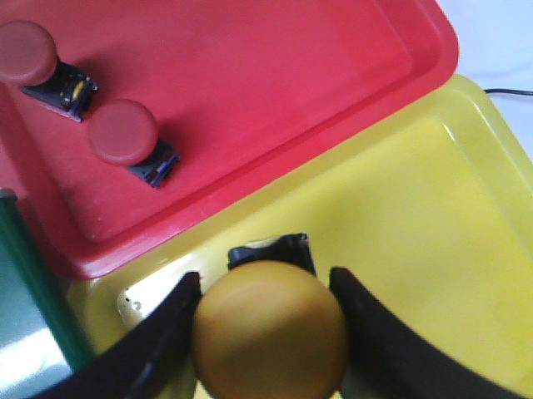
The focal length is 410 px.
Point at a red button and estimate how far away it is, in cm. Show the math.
Position in the image: (28, 56)
Endpoints: (28, 21), (28, 85)
Size in the image = 85 − 21 = 64 px
Physical size ≈ 3.7 cm
Depth = focal length × physical size ÷ size in the image = 410 × 3.7 ÷ 64 = 23.7 cm
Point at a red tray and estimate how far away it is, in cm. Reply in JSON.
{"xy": [252, 86], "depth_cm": 32.0}
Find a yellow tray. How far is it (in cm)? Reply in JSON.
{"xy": [419, 204], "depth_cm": 31.4}
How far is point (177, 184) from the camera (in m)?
0.303
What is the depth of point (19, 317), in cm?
21.7
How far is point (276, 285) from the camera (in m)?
0.091
